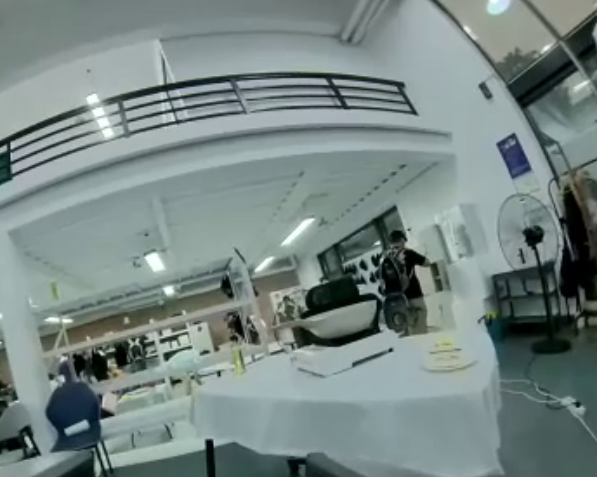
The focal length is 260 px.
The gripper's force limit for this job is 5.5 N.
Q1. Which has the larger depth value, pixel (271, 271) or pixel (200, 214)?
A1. pixel (271, 271)

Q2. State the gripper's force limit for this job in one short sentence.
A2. The gripper's force limit is 5.5 N.

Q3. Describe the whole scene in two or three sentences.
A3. This is a tilted, wide-angle view of a large indoor workspace with a railed balcony above. A cloth-covered table stands in the foreground, with chairs to the left and a standing fan to the right. A person in dark clothing stands beyond the table, and more furniture and clutter fill the area under the balcony.

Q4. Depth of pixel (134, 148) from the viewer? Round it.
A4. 2.1m

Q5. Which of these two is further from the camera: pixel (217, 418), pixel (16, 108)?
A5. pixel (16, 108)

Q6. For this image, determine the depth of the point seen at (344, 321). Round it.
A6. 1.0m

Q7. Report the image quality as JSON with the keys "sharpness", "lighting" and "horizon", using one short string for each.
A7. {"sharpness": "soft", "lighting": "artificial overhead lights", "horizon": "tilted"}

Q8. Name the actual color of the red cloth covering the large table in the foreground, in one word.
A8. White

